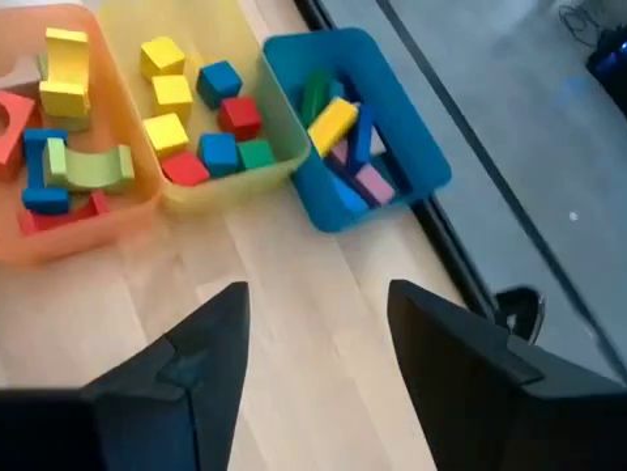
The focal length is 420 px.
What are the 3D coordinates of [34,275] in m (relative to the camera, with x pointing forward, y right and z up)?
(0.292, -0.205, -0.029)

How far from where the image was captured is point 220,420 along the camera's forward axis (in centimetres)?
7.4

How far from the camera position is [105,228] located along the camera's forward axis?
0.291m

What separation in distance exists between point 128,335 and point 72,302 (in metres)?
0.048

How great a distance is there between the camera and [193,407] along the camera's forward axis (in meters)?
0.059

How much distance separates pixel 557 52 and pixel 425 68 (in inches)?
38.10

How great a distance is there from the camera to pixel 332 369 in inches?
14.05

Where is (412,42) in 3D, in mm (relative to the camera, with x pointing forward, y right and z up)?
(1978, 446, 882)

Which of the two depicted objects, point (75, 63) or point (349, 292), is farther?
point (349, 292)

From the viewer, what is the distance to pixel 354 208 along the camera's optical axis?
16.33 inches

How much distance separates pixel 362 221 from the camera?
0.416 metres

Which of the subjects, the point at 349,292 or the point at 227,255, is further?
the point at 349,292

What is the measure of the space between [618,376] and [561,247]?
511mm

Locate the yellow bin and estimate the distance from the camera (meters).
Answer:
[238,183], 0.332 meters

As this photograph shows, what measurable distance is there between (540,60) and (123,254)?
255.4 cm

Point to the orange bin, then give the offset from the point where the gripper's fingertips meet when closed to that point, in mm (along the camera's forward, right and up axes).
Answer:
(55, 242), offset (163, -176, 14)

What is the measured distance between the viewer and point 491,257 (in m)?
1.650

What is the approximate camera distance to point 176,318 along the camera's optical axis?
0.322 metres

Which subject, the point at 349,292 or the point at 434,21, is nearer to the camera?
the point at 349,292

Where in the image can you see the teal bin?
(388, 199)
